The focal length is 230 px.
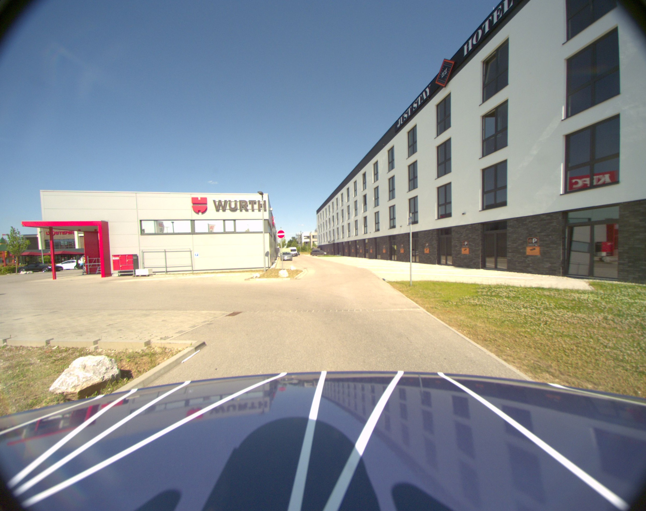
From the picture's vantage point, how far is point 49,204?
1709 centimetres

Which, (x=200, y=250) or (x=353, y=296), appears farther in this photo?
(x=200, y=250)

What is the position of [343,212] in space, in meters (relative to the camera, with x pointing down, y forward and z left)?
(-8.96, 44.60, -3.82)

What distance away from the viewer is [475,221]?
1428 centimetres

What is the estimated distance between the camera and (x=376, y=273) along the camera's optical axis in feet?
48.3

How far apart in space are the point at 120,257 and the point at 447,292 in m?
22.3

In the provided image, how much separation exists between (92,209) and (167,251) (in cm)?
614

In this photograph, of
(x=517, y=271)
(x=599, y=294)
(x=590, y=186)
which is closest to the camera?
(x=599, y=294)

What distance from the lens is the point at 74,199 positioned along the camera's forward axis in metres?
17.4

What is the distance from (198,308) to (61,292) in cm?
1060

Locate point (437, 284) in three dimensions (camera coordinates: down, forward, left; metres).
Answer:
(1.17, 10.12, -5.03)

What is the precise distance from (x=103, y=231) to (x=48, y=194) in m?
4.70

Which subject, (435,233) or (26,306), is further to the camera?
(435,233)

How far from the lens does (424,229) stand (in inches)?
764

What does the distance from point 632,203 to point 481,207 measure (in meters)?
6.22

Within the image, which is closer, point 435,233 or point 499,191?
point 499,191

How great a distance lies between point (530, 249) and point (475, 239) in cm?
330

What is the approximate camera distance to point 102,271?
69.5ft

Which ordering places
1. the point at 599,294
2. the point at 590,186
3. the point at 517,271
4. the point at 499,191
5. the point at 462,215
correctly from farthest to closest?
the point at 462,215 → the point at 499,191 → the point at 517,271 → the point at 590,186 → the point at 599,294

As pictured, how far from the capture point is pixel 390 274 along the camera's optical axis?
1408 centimetres

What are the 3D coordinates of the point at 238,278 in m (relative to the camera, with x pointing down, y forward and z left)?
(1.34, 14.77, 5.59)

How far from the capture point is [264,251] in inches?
789

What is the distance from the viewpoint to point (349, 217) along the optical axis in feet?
138
